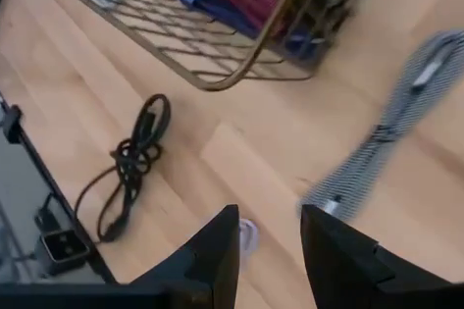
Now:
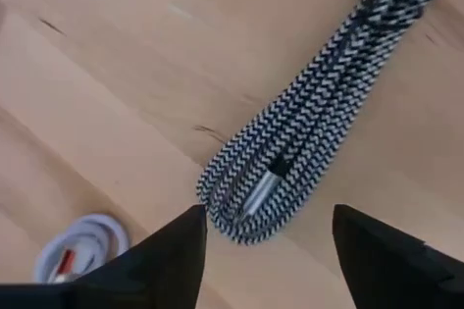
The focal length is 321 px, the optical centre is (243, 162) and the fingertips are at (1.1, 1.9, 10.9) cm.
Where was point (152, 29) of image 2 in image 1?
[285, 133]
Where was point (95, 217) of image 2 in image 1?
[244, 220]
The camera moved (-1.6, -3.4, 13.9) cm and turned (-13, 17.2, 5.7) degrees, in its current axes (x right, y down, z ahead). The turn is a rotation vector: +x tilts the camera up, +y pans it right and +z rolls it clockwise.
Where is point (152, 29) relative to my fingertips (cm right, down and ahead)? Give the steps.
In image 1: (285, 133)
Lens distortion: small
With the camera's turn undone = (285, 133) rotated by (13, -17.2, -5.7) degrees = (180, 56)
Shift in x = 180 - 152 = 28 px
Pixels from centre = 180 - 243 = -63 px
Depth = (focal length * move right - pixels from centre * move ahead) / shift = (321 * (-1.6) - (-63) * 13.9) / 28 = (-513.6 - (-875.7)) / 28 = 362.1 / 28 = 12.9 cm
Right of the camera = (x - centre x) * depth / focal length = (152 - 243) * 12.9 / 321 = -3.7 cm
Down from the camera = (y - centre y) * depth / focal length = (29 - 162) * 12.9 / 321 = -5.3 cm
From the fingertips = (right, down, depth) - fingertips = (-3.7, -5.3, 12.9) - (1.1, 1.9, 10.9) = (-4.8, -7.2, 2.0) cm
Between the fingers? no
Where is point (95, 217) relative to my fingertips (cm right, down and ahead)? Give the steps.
In image 1: (244, 220)
Lens distortion: small
With the camera's turn undone = (244, 220) rotated by (13, -17.2, -5.7) degrees = (148, 152)
Shift in y = 152 - 217 = -65 px
Pixels from centre = 152 - 162 = -10 px
Depth = (focal length * move down - pixels from centre * move ahead) / shift = (321 * (-3.4) - (-10) * 13.9) / (-65) = (-1091.4 - (-139)) / (-65) = -952.4 / (-65) = 14.7 cm
Right of the camera = (x - centre x) * depth / focal length = (95 - 243) * 14.7 / 321 = -6.8 cm
Down from the camera = (y - centre y) * depth / focal length = (217 - 162) * 14.7 / 321 = 2.5 cm
From the fingertips = (right, down, depth) - fingertips = (-6.8, 2.5, 14.7) - (1.1, 1.9, 10.9) = (-7.9, 0.6, 3.8) cm
Between the fingers? no
